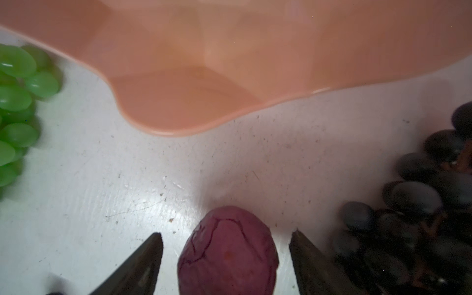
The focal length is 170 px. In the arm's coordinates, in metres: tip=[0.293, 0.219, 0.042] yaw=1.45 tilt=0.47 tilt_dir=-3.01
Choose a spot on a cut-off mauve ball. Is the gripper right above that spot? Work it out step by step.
Cut-off mauve ball: pixel (228, 259)
Where the gripper would land: (225, 241)
Error right in the image ≈ 0.003 m
Error up in the image ≈ -0.001 m
Image right, in the arm's axes = (cos(yaw), sin(yaw)) = (cos(1.45), sin(1.45)) = (0.121, 0.993)
Image up, in the arm's axes = (-sin(yaw), cos(yaw)) = (-0.993, 0.121)
Move = error right × image right + error up × image up = 0.003 × (0.121, 0.993) + (-0.001) × (-0.993, 0.121) = (0.001, 0.003) m
Target = tip + move = (0.293, 0.219) + (0.001, 0.003) = (0.294, 0.222) m
Distance to move = √(0.001² + 0.003²) = 0.003 m
Lined up (within 0.02 m)? 0.003 < 0.02, so yes
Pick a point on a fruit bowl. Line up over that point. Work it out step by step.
Fruit bowl: pixel (194, 63)
Where the gripper would land: (225, 241)
Error right in the image ≈ -0.019 m
Error up in the image ≈ 0.096 m
Image right, in the arm's axes = (cos(yaw), sin(yaw)) = (cos(1.45), sin(1.45)) = (0.121, 0.993)
Image up, in the arm's axes = (-sin(yaw), cos(yaw)) = (-0.993, 0.121)
Move = error right × image right + error up × image up = -0.019 × (0.121, 0.993) + 0.096 × (-0.993, 0.121) = (-0.098, -0.007) m
Target = tip + move = (0.293, 0.219) + (-0.098, -0.007) = (0.195, 0.212) m
Distance to move = √((-0.098)² + (-0.007)²) = 0.098 m
Lined up before moving (within 0.02 m)? 0.098 ≥ 0.02, so no
